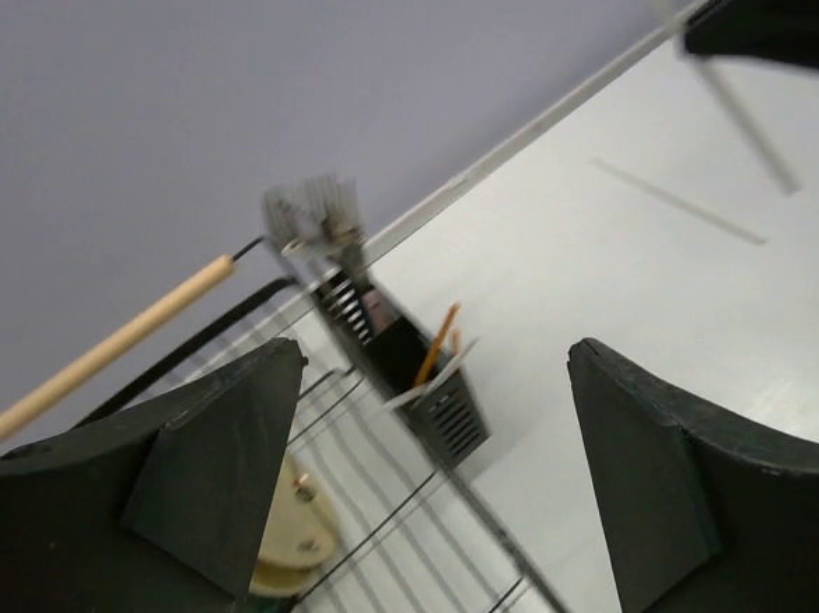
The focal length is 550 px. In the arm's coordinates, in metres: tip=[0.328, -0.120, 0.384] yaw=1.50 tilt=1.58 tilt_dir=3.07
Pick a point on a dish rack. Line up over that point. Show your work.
Dish rack: pixel (424, 549)
Where the gripper would land: (576, 595)
Error right in the image ≈ -0.125 m
Error up in the image ≈ 0.042 m
Image right, in the arm's axes = (cos(yaw), sin(yaw)) = (cos(1.50), sin(1.50)) = (0.071, 0.997)
Image up, in the arm's axes = (-sin(yaw), cos(yaw)) = (-0.997, 0.071)
Move = error right × image right + error up × image up = -0.125 × (0.071, 0.997) + 0.042 × (-0.997, 0.071) = (-0.051, -0.122) m
Goal = tip + move = (0.328, -0.120) + (-0.051, -0.122) = (0.277, -0.242) m
Distance to move = √((-0.051)² + (-0.122)²) = 0.132 m
Lined up before moving (within 0.02 m)? 0.132 ≥ 0.02, so no
